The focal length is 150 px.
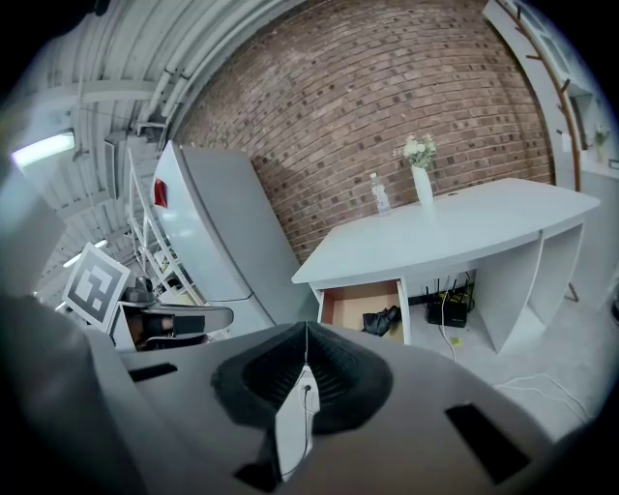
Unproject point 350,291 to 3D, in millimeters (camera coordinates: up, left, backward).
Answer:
(-161, -159, -536)

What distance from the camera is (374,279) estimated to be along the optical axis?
41.9cm

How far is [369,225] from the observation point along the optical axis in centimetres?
66.8

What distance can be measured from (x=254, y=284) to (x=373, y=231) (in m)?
0.606

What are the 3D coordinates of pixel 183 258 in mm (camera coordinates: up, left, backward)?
(-55, 752, -716)

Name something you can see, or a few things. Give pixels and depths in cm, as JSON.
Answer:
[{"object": "drawer", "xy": [347, 305], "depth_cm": 56.7}, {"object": "umbrella", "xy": [379, 320], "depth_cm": 41.0}]

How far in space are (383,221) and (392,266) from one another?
382 millimetres

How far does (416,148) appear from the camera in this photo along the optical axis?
18.11 inches

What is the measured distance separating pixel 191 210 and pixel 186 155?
0.271m

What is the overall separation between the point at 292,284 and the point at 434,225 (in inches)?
33.10

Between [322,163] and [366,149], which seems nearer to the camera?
[366,149]

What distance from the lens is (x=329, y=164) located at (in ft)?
2.571

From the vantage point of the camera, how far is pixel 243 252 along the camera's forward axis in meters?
0.679

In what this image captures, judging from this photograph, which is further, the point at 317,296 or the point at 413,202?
the point at 413,202

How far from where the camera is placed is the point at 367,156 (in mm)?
692

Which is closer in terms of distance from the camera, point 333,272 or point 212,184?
point 333,272

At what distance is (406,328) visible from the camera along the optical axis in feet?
1.067

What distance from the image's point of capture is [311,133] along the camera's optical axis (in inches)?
28.79
